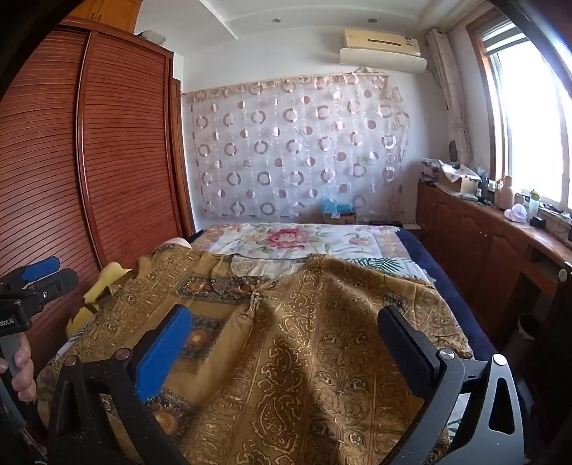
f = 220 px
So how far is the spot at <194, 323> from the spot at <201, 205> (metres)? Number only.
2.25
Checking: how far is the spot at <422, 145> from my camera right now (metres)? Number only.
1.74
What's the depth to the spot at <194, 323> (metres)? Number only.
0.32
